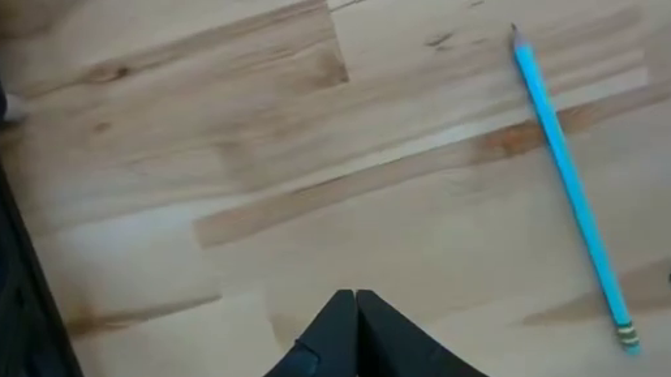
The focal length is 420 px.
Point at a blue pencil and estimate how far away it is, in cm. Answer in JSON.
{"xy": [523, 51], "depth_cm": 20.8}
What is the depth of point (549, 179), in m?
0.218
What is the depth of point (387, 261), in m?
0.220
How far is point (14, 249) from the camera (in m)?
0.200
